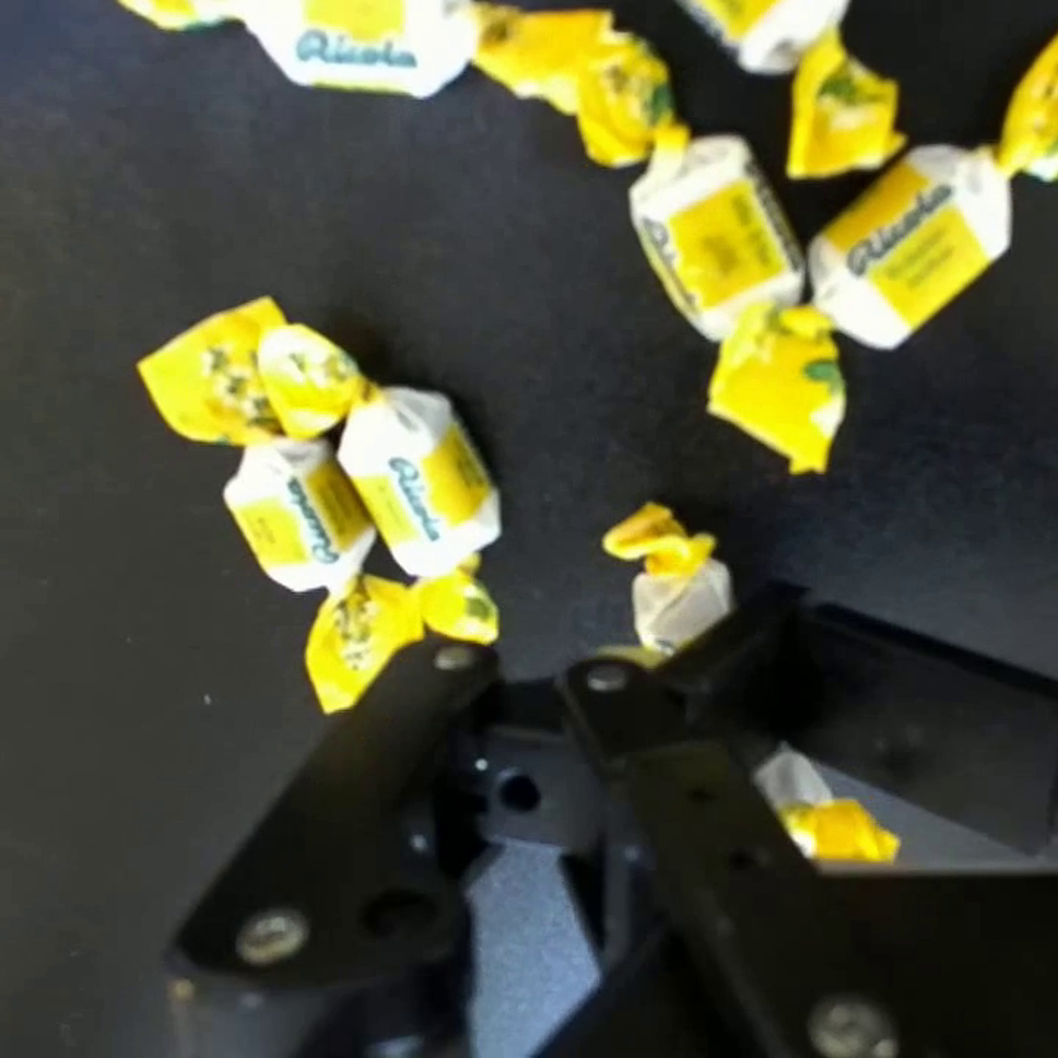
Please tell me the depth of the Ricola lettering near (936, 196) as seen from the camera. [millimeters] Roughly 126 mm.
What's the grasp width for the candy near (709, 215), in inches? 0.6 in or so.
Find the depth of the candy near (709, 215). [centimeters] It's 13.0 cm away.
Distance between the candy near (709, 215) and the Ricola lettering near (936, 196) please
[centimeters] Around 2.6 cm, point to point.
